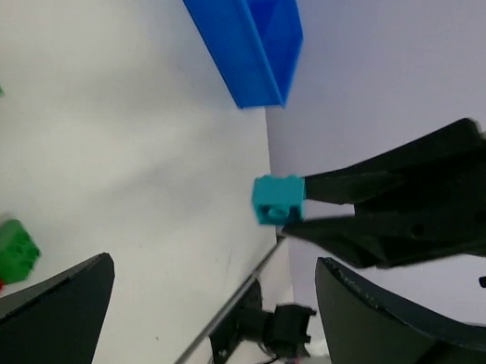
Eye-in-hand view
Determine the physical width of the light blue brick @ 279,197.
Around 3.1 cm

Which is closer to where the photo was taken from, the green brick @ 10,253 or the light blue brick @ 279,197?
The light blue brick

